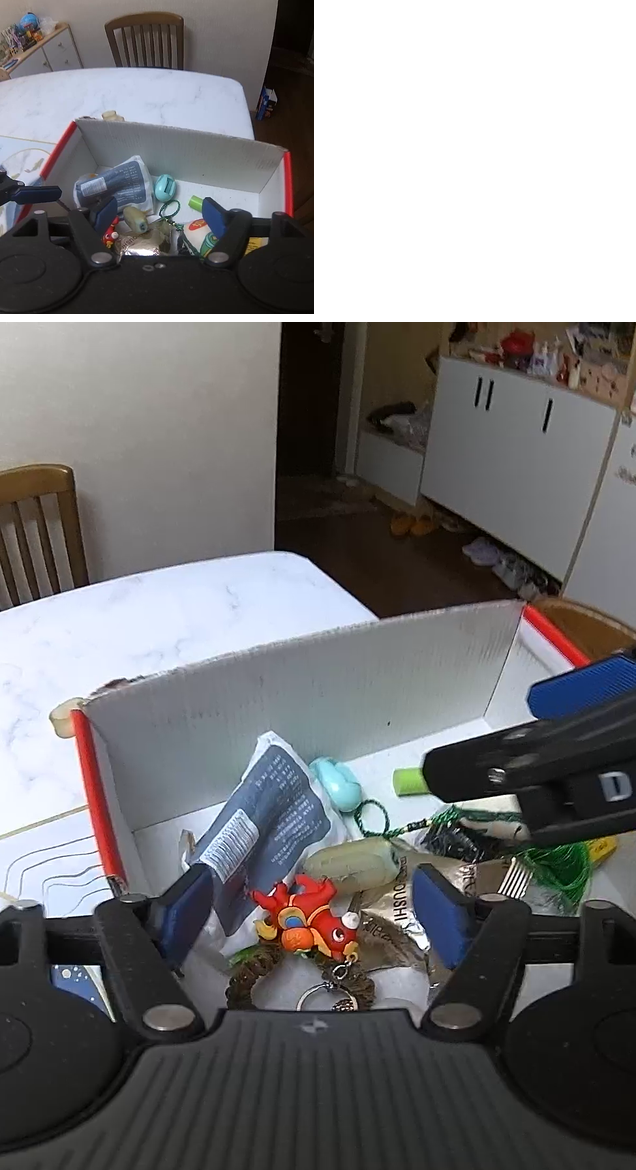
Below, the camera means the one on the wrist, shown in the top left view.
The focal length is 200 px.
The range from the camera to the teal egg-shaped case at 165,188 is 0.279 m.
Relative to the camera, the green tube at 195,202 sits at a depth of 0.269 m.
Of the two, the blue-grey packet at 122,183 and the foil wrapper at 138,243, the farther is the blue-grey packet.
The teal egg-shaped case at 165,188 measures 0.031 m across.
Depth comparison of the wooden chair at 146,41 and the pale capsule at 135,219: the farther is the wooden chair.
